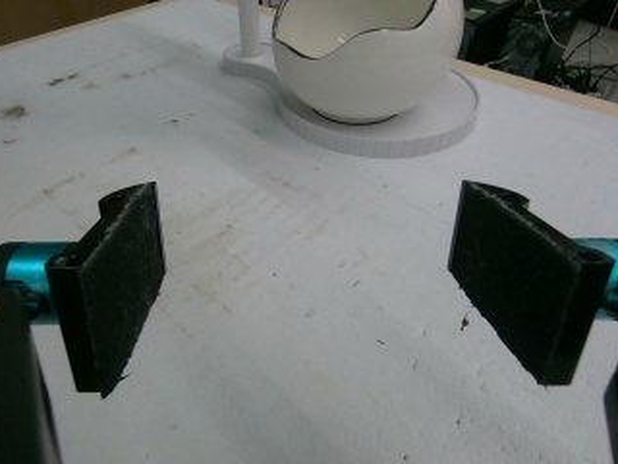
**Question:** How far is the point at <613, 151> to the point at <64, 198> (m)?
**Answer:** The distance is about 0.392 m.

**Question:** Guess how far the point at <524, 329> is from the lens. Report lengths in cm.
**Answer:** Maybe 8.7 cm.

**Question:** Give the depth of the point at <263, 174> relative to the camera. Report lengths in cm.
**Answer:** It's roughly 29.7 cm from the lens.

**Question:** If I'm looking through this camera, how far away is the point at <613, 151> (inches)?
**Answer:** 12.6 in or so.

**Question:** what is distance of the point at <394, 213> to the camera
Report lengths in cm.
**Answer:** I'd estimate 26.9 cm.

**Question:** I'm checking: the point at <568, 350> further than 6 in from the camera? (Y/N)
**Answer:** N

